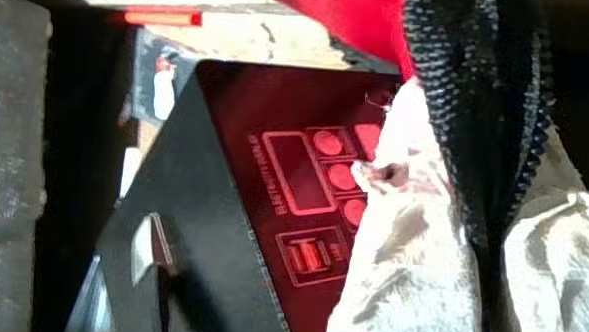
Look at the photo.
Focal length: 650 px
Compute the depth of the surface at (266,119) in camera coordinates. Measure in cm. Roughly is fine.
29 centimetres
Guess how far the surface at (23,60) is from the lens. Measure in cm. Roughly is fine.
71 centimetres
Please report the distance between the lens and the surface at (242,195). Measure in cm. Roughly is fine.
26 centimetres
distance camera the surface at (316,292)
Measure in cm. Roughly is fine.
25 centimetres
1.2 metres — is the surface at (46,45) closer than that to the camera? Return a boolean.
true
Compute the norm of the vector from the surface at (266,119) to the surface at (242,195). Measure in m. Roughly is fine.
0.04 metres
